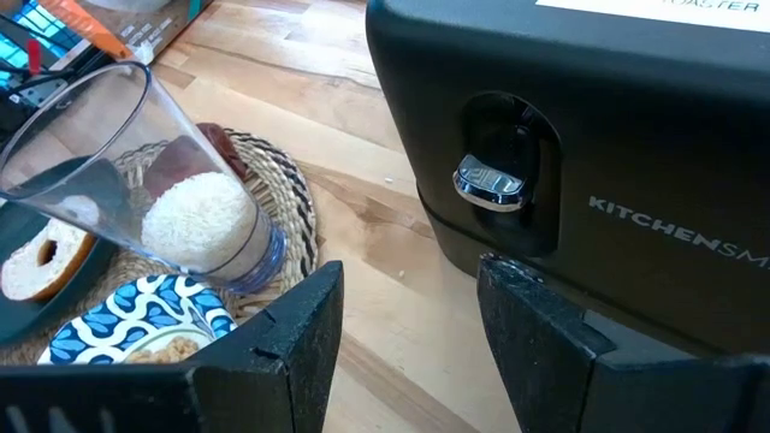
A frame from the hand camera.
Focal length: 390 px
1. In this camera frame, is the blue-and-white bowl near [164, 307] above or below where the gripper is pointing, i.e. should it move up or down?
Down
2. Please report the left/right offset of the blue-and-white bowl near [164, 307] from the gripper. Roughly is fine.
Left 16 cm
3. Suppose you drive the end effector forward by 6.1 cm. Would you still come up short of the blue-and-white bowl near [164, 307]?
Yes
